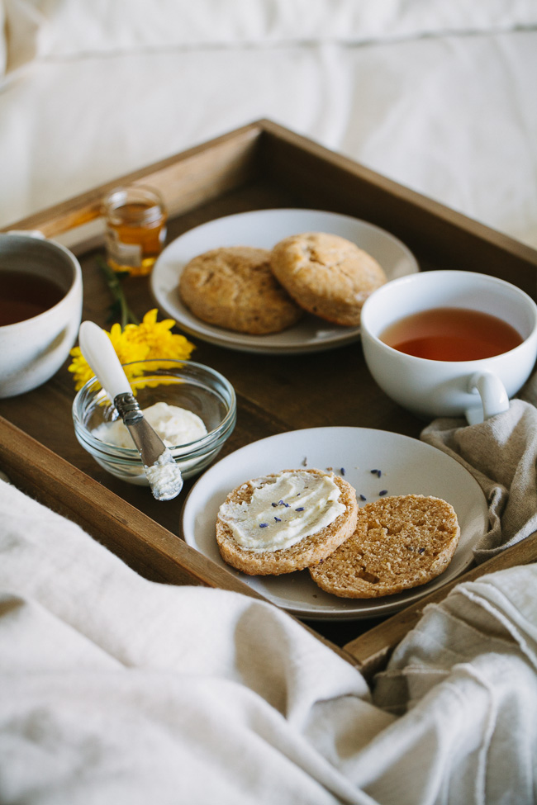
extra depth of the small glass honey jar at x=134, y=228 over the scone topped with cream at x=286, y=522 (inches) = 9.2
Distance (the scone topped with cream at x=286, y=522, the clear glass bowl at x=154, y=390) (inches) = 6.2
range to the dark tea in mug at x=451, y=335 (inches) = 30.9
est. distance the dark tea in mug at x=451, y=335 to the ceramic plate at x=356, y=466 (inches) = 4.4
